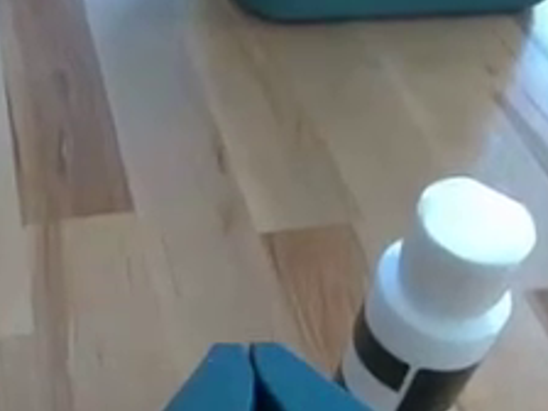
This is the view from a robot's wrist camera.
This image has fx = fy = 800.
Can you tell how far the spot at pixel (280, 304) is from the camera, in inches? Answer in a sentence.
It's about 11.2 inches away.

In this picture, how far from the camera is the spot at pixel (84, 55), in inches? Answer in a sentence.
Its depth is about 14.5 inches.

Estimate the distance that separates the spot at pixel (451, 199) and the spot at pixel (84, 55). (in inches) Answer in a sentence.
They're about 9.1 inches apart.

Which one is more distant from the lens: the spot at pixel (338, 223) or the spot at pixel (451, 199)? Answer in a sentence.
I'd go with the spot at pixel (338, 223).

